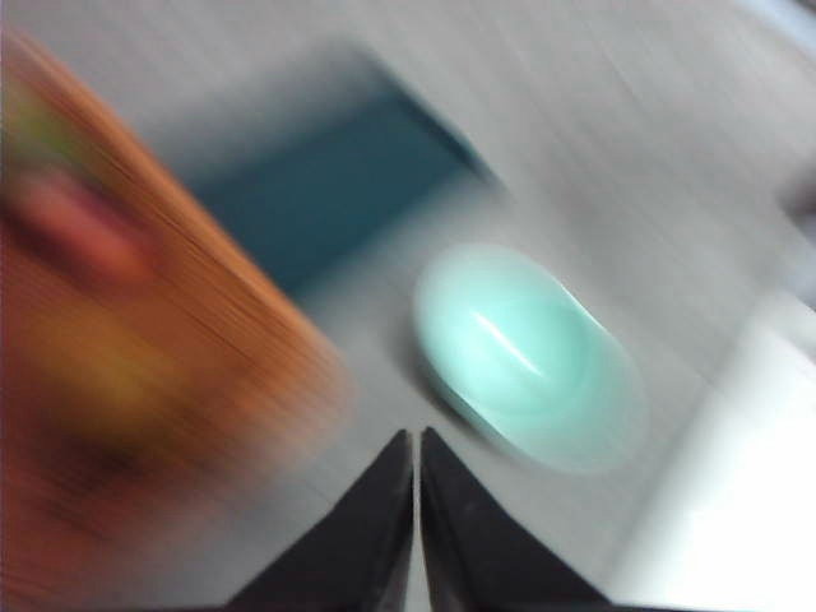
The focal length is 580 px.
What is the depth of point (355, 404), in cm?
38.8
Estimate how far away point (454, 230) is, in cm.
49.1
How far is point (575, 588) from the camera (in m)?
0.069
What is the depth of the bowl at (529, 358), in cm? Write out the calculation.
Actual size ≈ 19.8 cm
Edge pixels: (428, 268), (617, 457)
Size in the image = sqrt((617 - 428)^2 + (457 - 268)^2) = 267 px
Distance from the camera = focal length * actual size / size in the image = 580 * 19.8 / 267 = 43.0 cm
